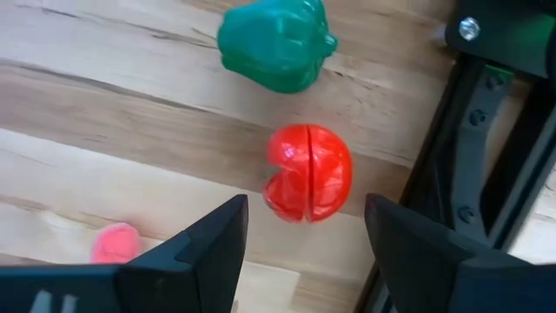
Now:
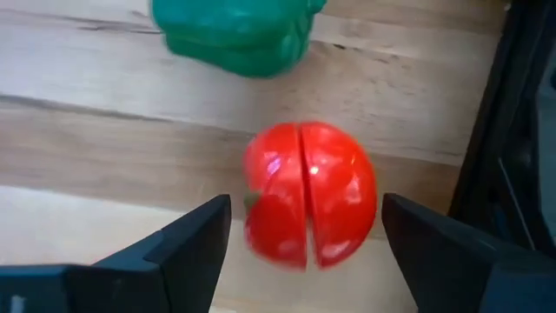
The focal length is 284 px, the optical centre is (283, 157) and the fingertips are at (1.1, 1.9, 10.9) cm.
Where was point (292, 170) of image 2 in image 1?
[300, 157]
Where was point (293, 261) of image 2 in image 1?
[293, 216]
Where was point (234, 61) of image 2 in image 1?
[270, 81]
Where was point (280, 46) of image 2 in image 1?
[303, 78]
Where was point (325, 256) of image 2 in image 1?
[315, 214]
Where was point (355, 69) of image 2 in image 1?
[348, 91]
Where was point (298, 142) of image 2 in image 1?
[307, 139]
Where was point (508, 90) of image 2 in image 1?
[446, 121]
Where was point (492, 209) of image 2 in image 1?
[426, 199]
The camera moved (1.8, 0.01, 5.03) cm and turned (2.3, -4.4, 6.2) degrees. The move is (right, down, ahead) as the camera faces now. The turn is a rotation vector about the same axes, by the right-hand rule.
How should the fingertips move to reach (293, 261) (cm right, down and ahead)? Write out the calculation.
Match in image 1: (293, 216)
Lens distortion: small
Without the rotation = (293, 216) rotated by (-2.3, 4.4, -6.2) degrees = (322, 226)
Shift in y = 226 - 261 = -35 px
Pixels from centre = 226 - 157 = 69 px
Depth = (focal length · move down - pixels from centre · move ahead) / shift = (284 · 0.01 - 69 · 5.03) / (-35) = (2.84 - 347.07) / (-35) = -344.23 / (-35) = 9.8 cm
Right of the camera = (x - centre x) · depth / focal length = (293 - 283) · 9.8 / 284 = 0.3 cm
Down from the camera = (y - centre y) · depth / focal length = (261 - 157) · 9.8 / 284 = 3.6 cm
Offset = (right, down, depth) - fingertips = (0.3, 3.6, 9.8) - (1.1, 1.9, 10.9) = (-0.8, 1.7, -1.1) cm
Is that point where the fingertips would close? maybe
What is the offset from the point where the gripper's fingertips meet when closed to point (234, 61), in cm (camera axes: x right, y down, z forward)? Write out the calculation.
Match in image 1: (270, 81)
Lens distortion: small
Without the rotation = (270, 81) rotated by (-2.3, 4.4, -6.2) degrees = (284, 94)
Shift in x = 284 - 234 = 50 px
Pixels from centre = 284 - 283 = 1 px
Depth = (focal length · move right - pixels from centre · move ahead) / shift = (284 · 1.8 - 1 · 5.03) / 50 = (511.2 - 5.03) / 50 = 506.17 / 50 = 10.1 cm
Right of the camera = (x - centre x) · depth / focal length = (234 - 283) · 10.1 / 284 = -1.7 cm
Down from the camera = (y - centre y) · depth / focal length = (61 - 157) · 10.1 / 284 = -3.4 cm
Offset = (right, down, depth) - fingertips = (-1.7, -3.4, 10.1) - (1.1, 1.9, 10.9) = (-2.8, -5.3, -0.8) cm
Is that point where the fingertips would close? no
